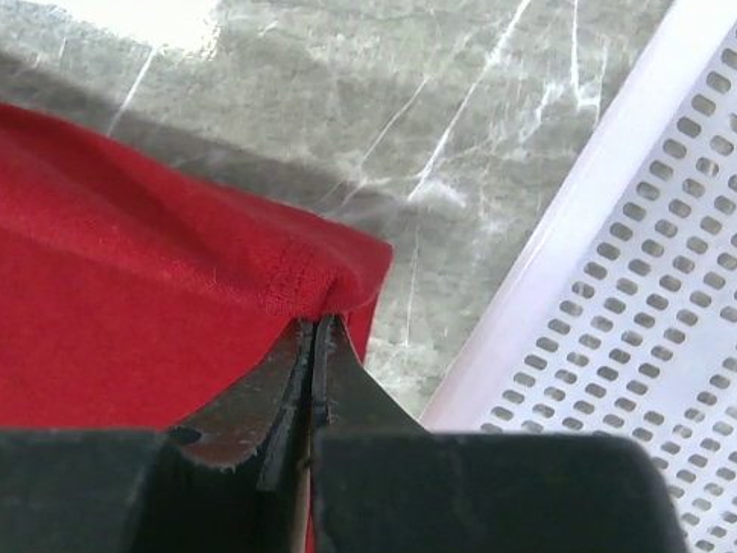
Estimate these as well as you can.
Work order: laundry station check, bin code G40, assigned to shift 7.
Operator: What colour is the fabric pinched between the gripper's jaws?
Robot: The fabric is red.
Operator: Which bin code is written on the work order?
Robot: G40
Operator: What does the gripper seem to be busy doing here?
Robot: Picking up or folding a piece of cloth
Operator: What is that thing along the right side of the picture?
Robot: It is a plastic basket with rows of small holes in it.
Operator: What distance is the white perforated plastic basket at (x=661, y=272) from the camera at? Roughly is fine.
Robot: 263 millimetres
